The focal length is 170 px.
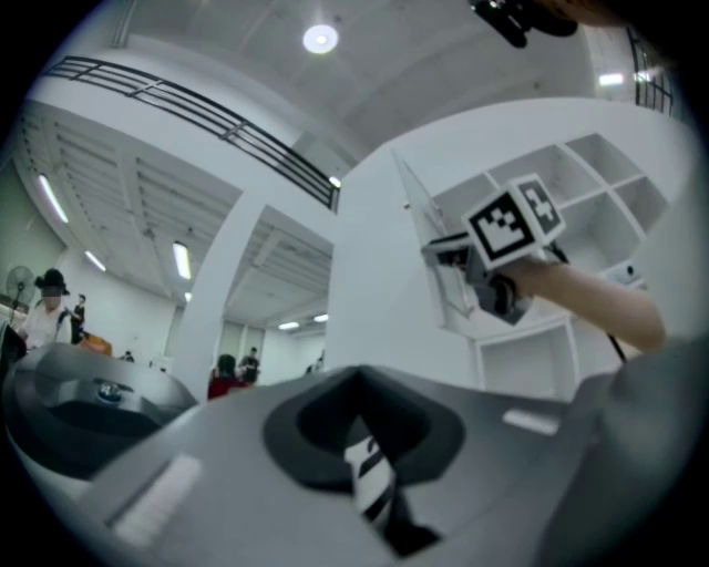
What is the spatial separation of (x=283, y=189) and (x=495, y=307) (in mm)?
1736

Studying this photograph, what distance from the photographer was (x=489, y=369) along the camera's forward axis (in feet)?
1.659

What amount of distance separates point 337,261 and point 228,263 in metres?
0.891

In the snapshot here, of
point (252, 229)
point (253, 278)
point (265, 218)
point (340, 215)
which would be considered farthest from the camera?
point (253, 278)

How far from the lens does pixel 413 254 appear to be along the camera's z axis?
3.151 feet

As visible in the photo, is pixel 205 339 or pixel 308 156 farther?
pixel 308 156

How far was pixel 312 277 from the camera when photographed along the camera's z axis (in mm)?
2726

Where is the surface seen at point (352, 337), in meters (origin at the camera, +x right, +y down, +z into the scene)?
(-0.026, 0.353, 1.069)

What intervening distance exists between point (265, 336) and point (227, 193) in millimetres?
5566

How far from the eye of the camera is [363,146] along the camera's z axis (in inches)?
140.11

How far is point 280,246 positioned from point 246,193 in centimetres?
99.2

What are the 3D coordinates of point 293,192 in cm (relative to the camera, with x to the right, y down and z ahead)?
(-62.4, -90.2, 145.7)

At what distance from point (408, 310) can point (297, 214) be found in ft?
4.207

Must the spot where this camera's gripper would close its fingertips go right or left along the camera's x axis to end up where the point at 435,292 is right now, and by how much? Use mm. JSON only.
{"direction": "right", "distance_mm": 125}

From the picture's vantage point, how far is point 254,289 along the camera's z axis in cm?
313.1

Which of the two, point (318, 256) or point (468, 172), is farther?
point (318, 256)

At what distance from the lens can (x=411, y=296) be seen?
87.5cm

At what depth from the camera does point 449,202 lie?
70.4cm

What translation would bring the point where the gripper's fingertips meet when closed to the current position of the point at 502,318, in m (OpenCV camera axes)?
(0.181, -0.008, 0.064)

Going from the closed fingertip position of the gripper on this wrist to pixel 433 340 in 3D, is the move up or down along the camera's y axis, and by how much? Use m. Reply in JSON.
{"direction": "down", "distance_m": 0.210}

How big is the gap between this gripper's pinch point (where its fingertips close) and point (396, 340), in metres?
0.803

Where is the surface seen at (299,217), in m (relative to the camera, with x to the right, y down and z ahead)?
(-0.532, -0.619, 1.449)

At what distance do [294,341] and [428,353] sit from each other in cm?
638.4

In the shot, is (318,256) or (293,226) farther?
(318,256)

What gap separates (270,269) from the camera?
2460 mm

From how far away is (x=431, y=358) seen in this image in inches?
27.00

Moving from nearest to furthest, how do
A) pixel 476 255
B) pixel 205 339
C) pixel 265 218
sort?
1. pixel 476 255
2. pixel 205 339
3. pixel 265 218
